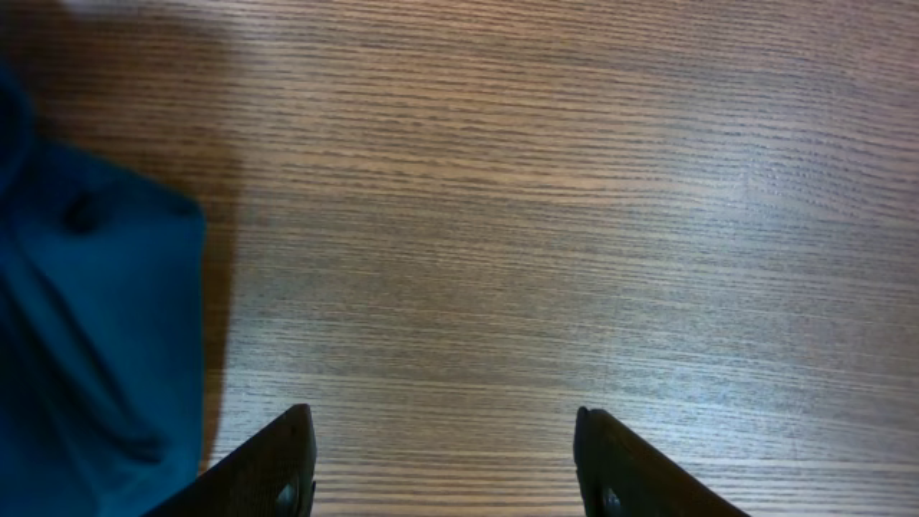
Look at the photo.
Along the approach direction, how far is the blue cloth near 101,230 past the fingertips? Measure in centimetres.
Roughly 8.2 cm.

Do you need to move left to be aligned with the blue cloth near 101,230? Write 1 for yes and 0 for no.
1

